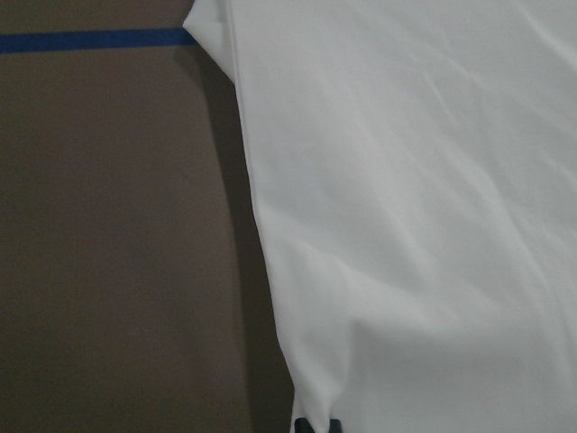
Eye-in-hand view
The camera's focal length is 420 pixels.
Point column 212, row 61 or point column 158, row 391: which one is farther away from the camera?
Point column 212, row 61 is farther.

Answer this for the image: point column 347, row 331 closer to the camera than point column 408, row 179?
Yep.

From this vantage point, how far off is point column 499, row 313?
19.3 centimeters, roughly.

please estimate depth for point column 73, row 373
15.7 centimeters, roughly.

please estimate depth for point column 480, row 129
It's 22.2 centimeters away.

